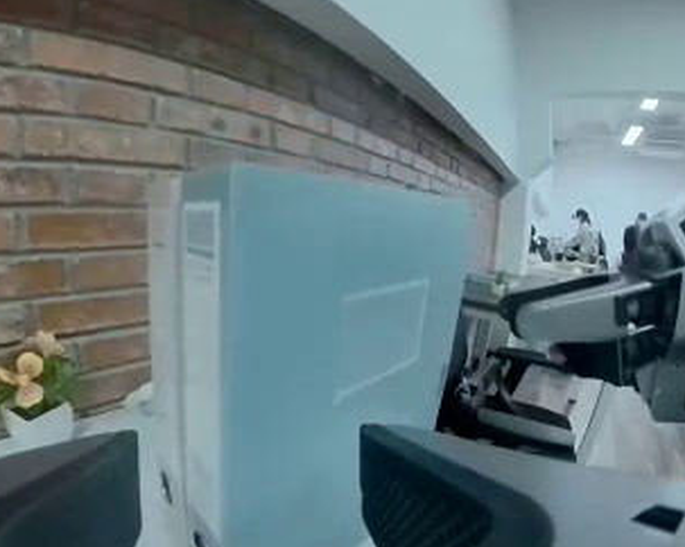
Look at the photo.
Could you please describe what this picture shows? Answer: A robot gripper's dark fingers are in front of a light blue binder standing by a brick wall, with a small potted flower on the left and a robotic arm and people in a bright room on the right.
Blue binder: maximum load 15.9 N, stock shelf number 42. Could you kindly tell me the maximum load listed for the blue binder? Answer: 15.9 N
Which of the point at (274, 496) and the point at (200, 134) is at the greater distance from the camera? Answer: The point at (200, 134)
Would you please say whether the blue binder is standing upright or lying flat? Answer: The blue binder is standing upright.
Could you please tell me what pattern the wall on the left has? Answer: Rows of reddish-brown bricks
